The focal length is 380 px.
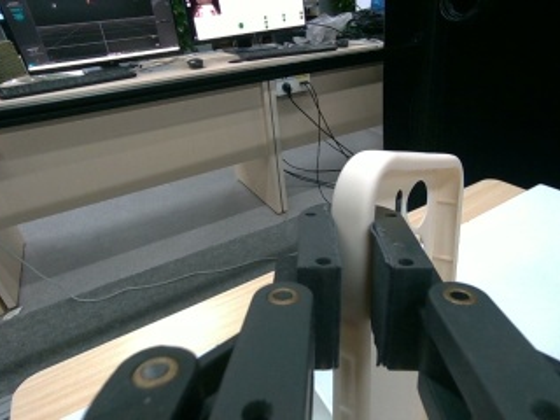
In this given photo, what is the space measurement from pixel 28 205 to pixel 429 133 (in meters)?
1.56

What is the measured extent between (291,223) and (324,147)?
0.42 m

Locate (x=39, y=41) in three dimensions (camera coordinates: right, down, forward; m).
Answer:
(-0.967, -0.684, 1.626)

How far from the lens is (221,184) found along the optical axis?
2.45 metres

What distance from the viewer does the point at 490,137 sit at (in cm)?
128.2

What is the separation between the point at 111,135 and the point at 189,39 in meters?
0.65

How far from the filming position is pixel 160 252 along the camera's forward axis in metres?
1.87

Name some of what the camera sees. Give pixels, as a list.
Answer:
- wooden desk [119, 112]

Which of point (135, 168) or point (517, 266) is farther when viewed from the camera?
point (135, 168)

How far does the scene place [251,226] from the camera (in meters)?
1.98

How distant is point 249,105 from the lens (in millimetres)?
1719

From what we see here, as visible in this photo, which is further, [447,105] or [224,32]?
[224,32]

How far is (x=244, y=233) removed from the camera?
1.92m

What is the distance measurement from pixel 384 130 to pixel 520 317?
4.012 ft

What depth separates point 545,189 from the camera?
0.60 metres

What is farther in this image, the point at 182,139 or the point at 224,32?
the point at 224,32

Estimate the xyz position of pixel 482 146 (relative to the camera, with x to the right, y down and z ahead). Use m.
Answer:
(0.742, -0.235, 1.325)

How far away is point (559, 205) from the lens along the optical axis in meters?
0.56
